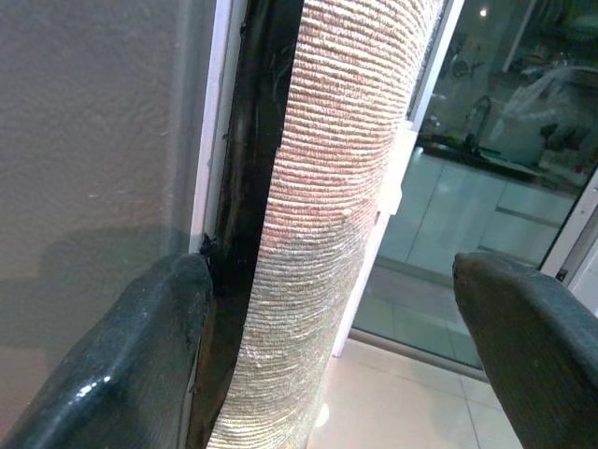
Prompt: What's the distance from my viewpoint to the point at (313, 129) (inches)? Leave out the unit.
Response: 3.2

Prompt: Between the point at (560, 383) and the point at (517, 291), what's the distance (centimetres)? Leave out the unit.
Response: 1.7

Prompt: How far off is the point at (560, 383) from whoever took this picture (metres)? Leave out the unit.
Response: 0.063

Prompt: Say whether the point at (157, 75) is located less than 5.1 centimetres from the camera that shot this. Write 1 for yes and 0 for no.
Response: 0

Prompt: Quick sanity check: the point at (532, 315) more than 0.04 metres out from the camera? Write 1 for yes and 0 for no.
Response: 1

